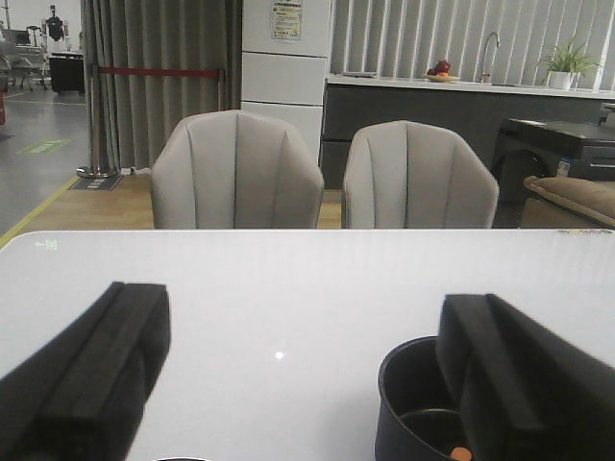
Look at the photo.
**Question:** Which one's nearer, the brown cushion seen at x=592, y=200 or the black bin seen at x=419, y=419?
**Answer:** Out of the brown cushion seen at x=592, y=200 and the black bin seen at x=419, y=419, closest to the camera is the black bin.

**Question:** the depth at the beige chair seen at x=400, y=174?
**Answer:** The beige chair seen at x=400, y=174 is at a depth of 57.8 in.

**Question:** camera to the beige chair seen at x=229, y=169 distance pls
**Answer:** The beige chair seen at x=229, y=169 lies at roughly 55.5 in from the camera.

